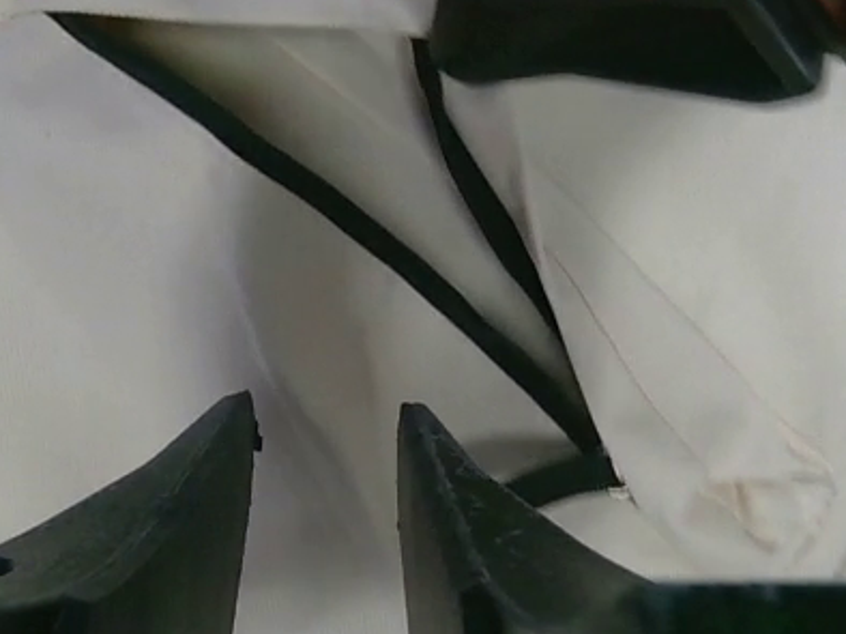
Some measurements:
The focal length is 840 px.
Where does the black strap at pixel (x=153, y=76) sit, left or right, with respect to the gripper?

Left

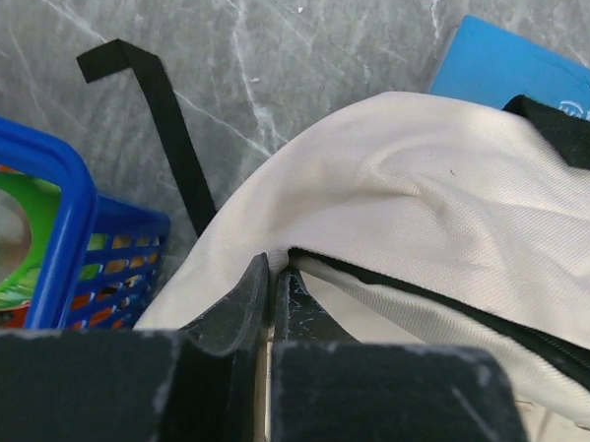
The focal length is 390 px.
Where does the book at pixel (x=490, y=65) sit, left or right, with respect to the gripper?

Right

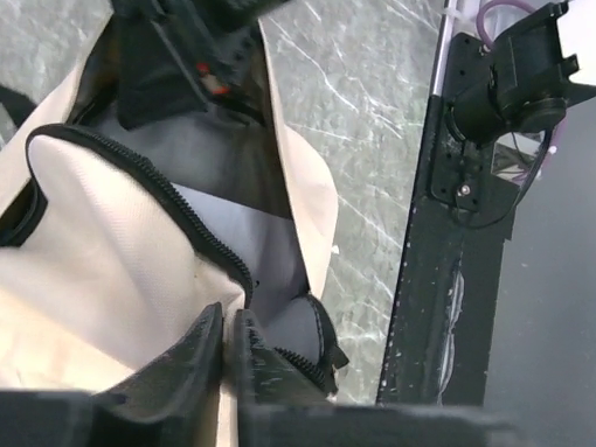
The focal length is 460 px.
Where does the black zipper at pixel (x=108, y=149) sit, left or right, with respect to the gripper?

Left

